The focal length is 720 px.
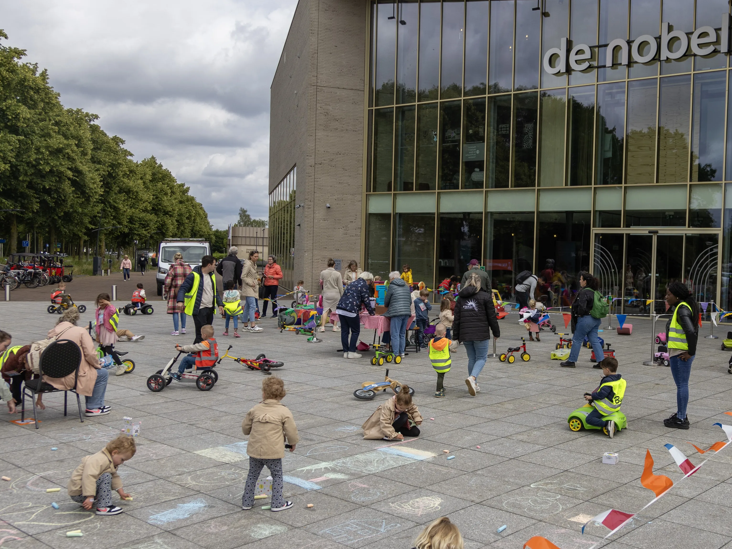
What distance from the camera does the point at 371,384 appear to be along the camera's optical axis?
10.5m

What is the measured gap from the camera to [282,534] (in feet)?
17.8

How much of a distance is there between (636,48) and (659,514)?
67.6 feet

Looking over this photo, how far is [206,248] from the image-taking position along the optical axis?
108ft

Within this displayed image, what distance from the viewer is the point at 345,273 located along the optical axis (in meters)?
25.4

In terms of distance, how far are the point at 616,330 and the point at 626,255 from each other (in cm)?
396

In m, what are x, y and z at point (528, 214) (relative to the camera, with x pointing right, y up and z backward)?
(5.77, 2.13, -25.24)

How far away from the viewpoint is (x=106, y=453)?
594 centimetres

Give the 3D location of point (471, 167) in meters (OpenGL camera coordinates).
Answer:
(3.95, 3.98, -26.61)

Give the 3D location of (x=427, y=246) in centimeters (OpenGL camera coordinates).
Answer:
(240, 109, -2795)

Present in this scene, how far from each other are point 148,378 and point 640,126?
18420 millimetres

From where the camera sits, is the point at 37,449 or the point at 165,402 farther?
the point at 165,402

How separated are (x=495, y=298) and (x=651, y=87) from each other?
8937 millimetres

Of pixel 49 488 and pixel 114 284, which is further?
pixel 114 284

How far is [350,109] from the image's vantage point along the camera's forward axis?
95.5ft

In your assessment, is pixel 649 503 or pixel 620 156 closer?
pixel 649 503

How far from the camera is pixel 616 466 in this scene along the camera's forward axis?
7177 mm

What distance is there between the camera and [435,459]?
24.4ft

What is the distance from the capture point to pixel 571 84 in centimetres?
2448

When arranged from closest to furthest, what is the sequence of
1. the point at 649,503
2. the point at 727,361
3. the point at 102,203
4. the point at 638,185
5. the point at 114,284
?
the point at 649,503, the point at 727,361, the point at 638,185, the point at 114,284, the point at 102,203

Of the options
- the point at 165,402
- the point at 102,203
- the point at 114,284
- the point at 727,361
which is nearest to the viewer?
the point at 165,402

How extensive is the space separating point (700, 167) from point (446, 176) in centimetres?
908

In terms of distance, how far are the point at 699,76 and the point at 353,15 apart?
1380 cm
